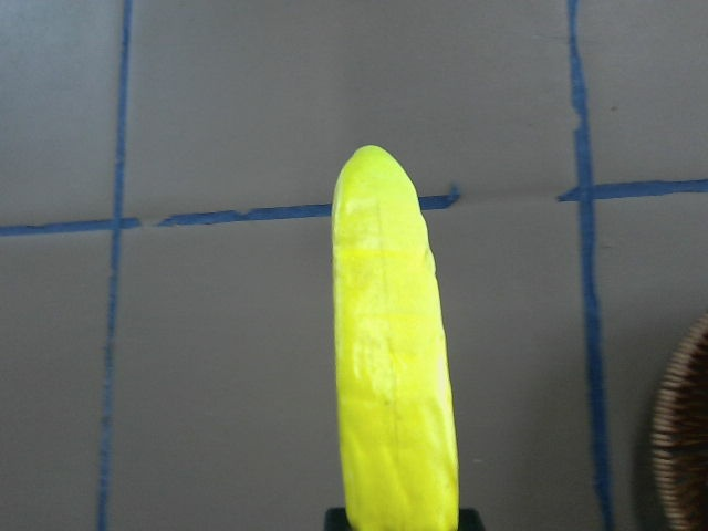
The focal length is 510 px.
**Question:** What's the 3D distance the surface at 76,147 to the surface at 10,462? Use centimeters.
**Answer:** ~30.6 cm

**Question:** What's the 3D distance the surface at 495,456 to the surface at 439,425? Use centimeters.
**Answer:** ~26.2 cm

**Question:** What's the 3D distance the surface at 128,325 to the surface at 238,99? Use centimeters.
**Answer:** ~22.2 cm

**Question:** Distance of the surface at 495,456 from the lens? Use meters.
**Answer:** ~0.348 m

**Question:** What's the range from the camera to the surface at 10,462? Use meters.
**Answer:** ~0.479 m

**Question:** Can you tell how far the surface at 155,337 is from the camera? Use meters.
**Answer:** ~0.444 m

